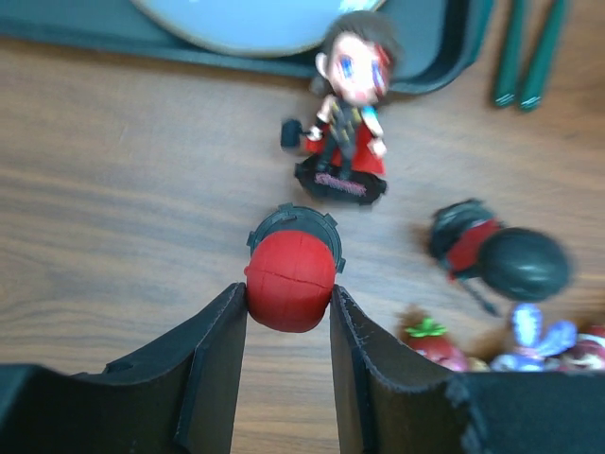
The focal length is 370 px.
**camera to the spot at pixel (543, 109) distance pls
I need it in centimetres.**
The spot at pixel (543, 109) sits about 26.5 centimetres away.

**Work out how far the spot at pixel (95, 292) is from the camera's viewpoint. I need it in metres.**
0.253 metres from the camera.

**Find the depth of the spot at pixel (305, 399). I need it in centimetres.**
27.3 centimetres.

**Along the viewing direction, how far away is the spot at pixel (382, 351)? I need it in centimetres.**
Estimated at 8.0 centimetres.

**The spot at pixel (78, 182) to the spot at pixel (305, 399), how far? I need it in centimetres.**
It's about 22.2 centimetres.

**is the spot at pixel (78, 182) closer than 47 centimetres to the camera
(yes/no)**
yes

